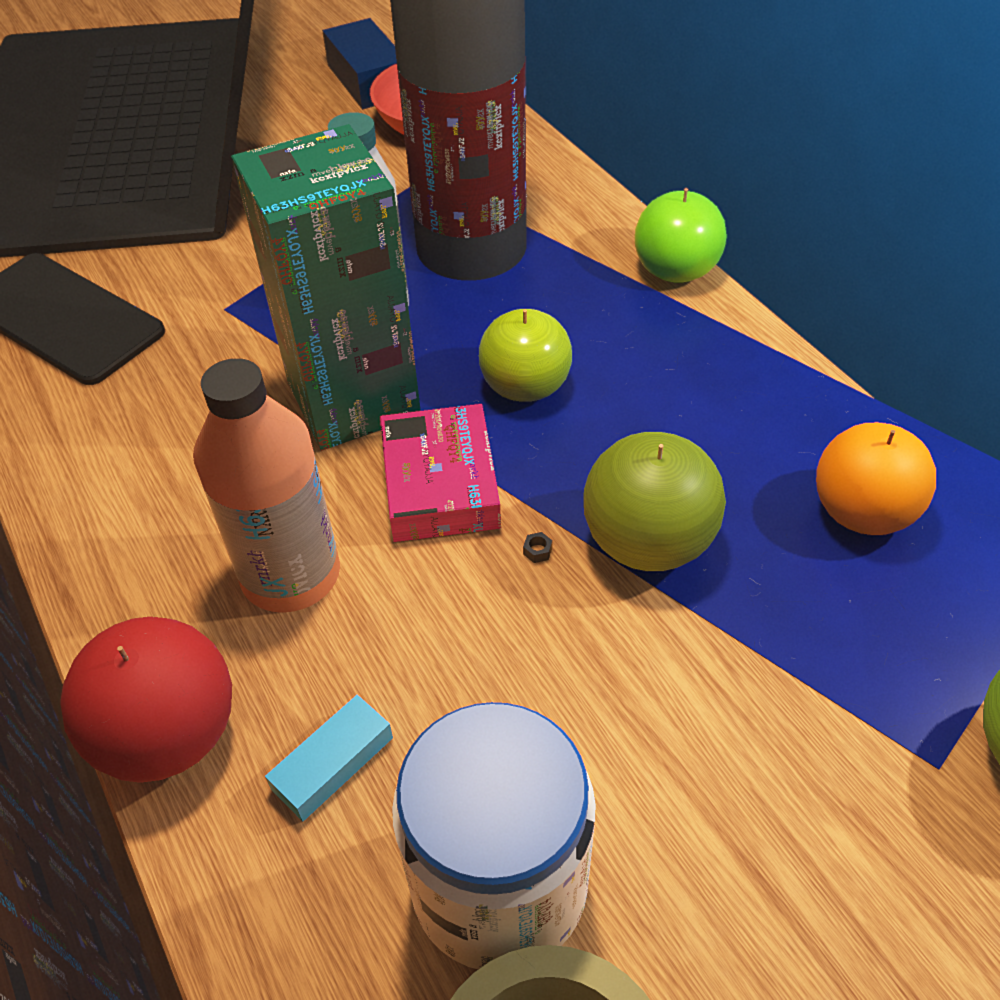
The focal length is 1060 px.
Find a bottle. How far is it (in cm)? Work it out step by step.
Location: (264, 491)
Opposite edges: (209, 502), (316, 466)
Size in the image = √((316 - 209)² + (502 - 466)²) = 113 px
Actual size ≈ 5.9 cm
Distance = focal length × actual size / size in the image = 1060 × 5.9 / 113 = 55.3 cm
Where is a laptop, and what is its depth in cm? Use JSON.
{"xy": [119, 134], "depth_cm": 94.0}
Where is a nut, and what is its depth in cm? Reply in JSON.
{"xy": [537, 540], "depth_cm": 65.2}
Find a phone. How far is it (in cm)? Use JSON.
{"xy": [72, 319], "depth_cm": 79.0}
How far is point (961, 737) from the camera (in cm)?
56.6
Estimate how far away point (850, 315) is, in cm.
123.5
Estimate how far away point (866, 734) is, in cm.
56.9
